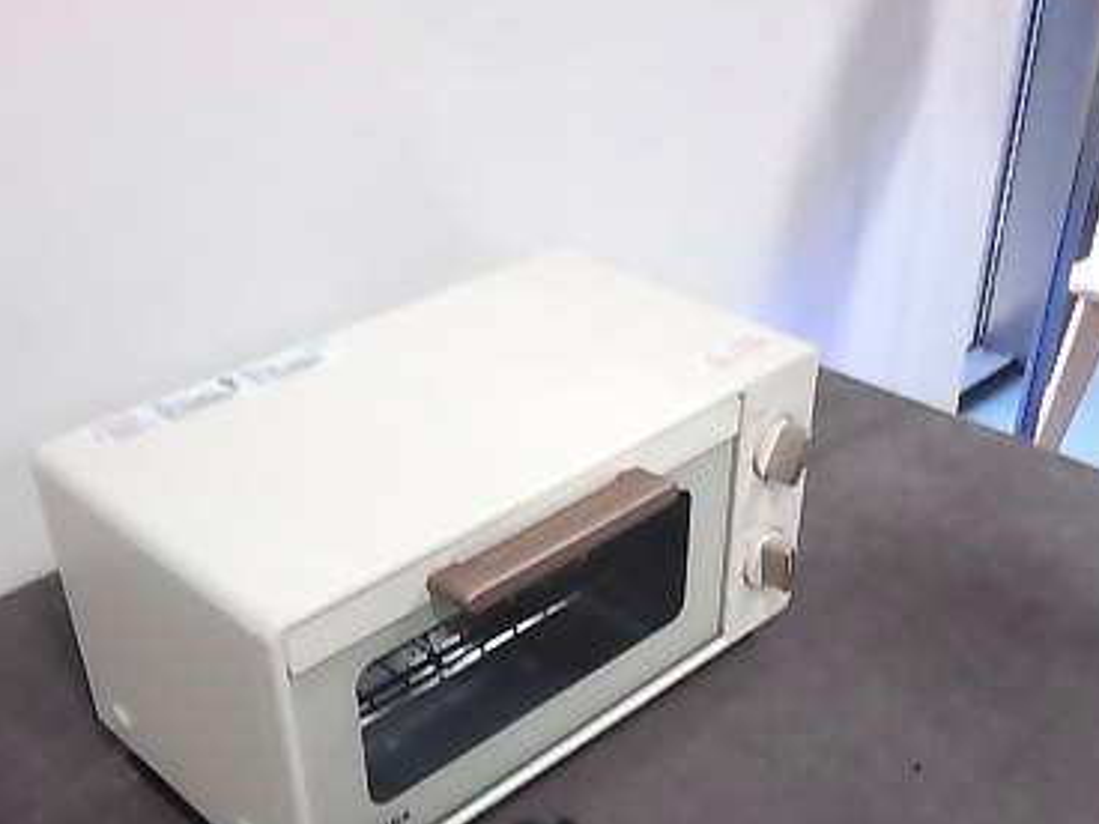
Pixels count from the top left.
* **the oven at (431,547) breadth:** 10 inches.
* **the oven at (431,547) end-to-end length:** 16 inches.
